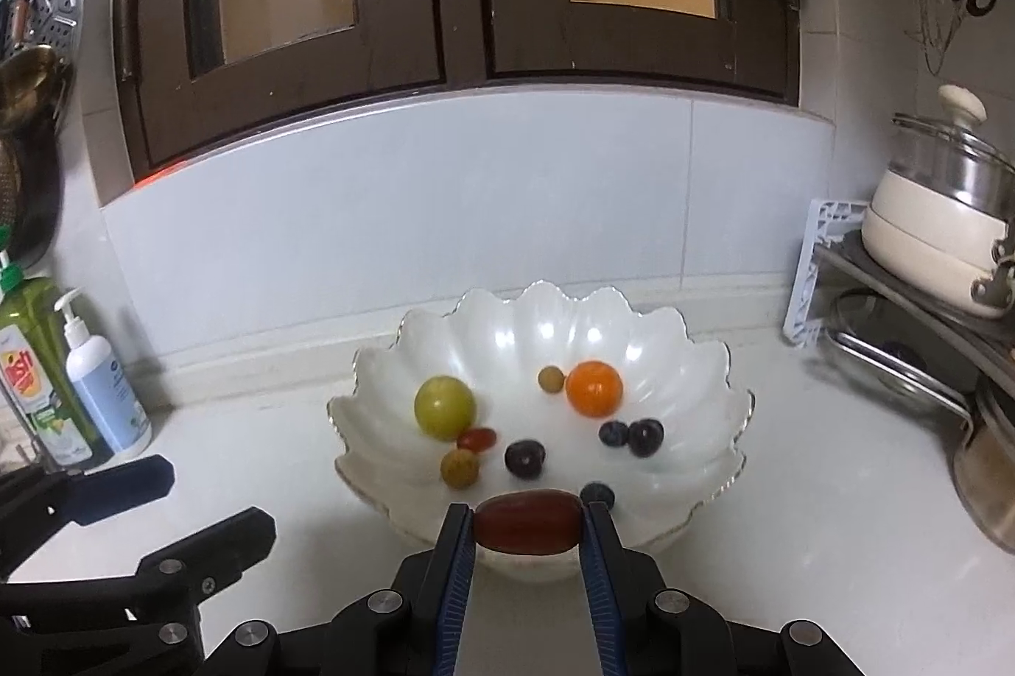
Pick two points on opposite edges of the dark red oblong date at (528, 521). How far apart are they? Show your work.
Real span ~ 1.8 cm
Edges: (528, 490), (528, 556)
Span in the image = 556 - 490 = 66 px
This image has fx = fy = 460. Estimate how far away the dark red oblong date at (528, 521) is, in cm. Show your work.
Depth = focal length * real span / span in the image = 460 * 1.8 / 66 = 12.5 cm
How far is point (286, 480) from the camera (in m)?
0.324
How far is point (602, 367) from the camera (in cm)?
34.4
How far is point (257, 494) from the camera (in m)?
0.313
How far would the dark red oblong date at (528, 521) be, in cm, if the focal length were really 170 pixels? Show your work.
Depth = focal length * real span / span in the image = 170 * 1.8 / 66 = 4.6 cm
